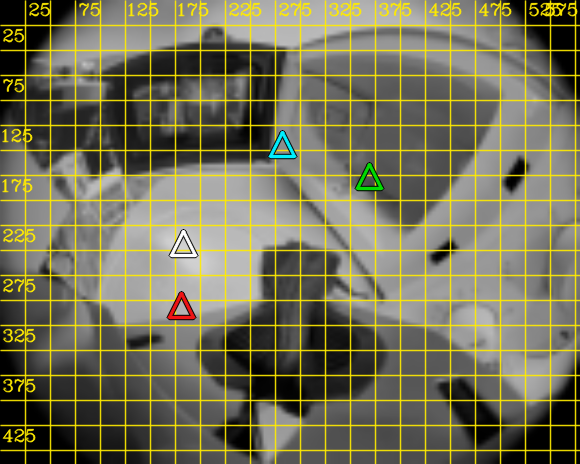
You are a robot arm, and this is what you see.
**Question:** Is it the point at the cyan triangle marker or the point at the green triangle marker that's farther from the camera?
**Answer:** The point at the green triangle marker

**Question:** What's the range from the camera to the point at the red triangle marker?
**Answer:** About 0.097 m

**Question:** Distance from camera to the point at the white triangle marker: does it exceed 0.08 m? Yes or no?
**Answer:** Yes

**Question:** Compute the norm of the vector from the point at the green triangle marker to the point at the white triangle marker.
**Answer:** About 0.395 m

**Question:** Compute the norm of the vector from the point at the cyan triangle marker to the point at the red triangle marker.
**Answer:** About 0.311 m

